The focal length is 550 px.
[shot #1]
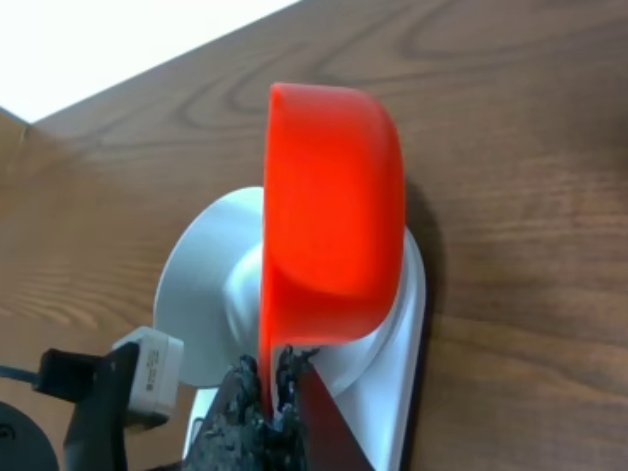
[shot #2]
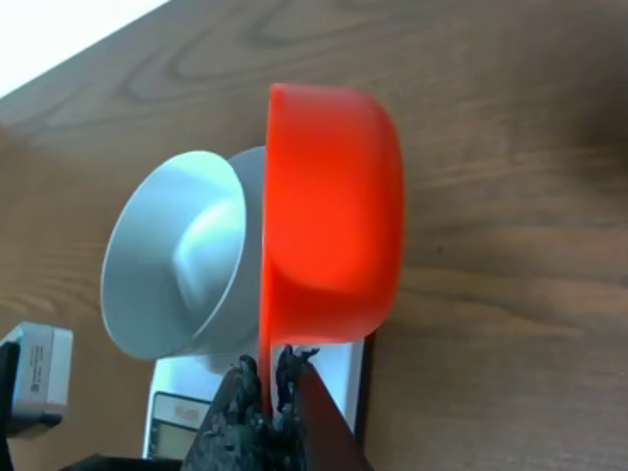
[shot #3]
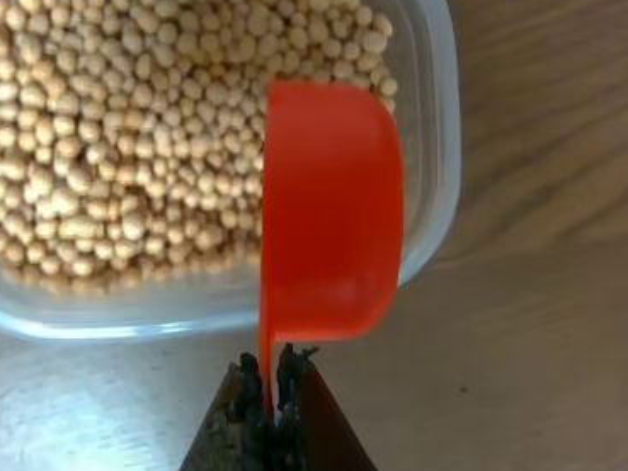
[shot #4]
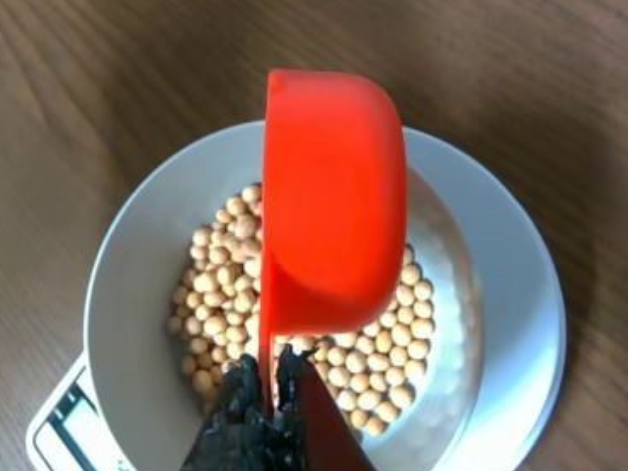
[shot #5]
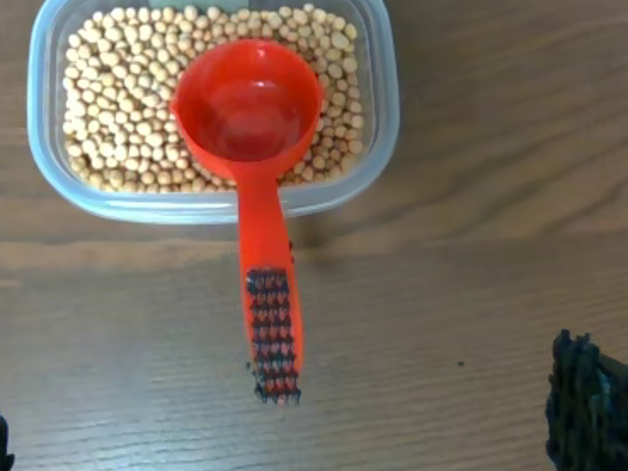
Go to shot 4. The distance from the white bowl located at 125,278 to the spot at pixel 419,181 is 102 millimetres.
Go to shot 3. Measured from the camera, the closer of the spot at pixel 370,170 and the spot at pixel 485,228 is the spot at pixel 370,170.
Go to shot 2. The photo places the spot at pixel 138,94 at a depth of 555 millimetres.
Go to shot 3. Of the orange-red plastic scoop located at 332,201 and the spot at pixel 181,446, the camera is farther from the spot at pixel 181,446.
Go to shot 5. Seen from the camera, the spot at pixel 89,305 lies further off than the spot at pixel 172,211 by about 57 millimetres.
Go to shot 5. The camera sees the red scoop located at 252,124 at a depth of 264 millimetres.
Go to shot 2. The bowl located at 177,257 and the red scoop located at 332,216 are 277 millimetres apart.
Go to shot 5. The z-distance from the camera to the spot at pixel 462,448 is 298 millimetres.
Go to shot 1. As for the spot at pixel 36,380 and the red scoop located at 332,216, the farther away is the spot at pixel 36,380.
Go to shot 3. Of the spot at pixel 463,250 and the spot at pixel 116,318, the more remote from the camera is the spot at pixel 463,250.
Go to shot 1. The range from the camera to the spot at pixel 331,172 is 93 millimetres.
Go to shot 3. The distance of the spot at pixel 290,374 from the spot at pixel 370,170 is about 39 millimetres.
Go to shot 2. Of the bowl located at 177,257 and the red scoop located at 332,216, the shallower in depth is the red scoop.
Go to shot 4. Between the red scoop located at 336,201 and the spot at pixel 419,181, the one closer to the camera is the red scoop located at 336,201.
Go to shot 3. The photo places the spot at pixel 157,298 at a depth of 166 millimetres.
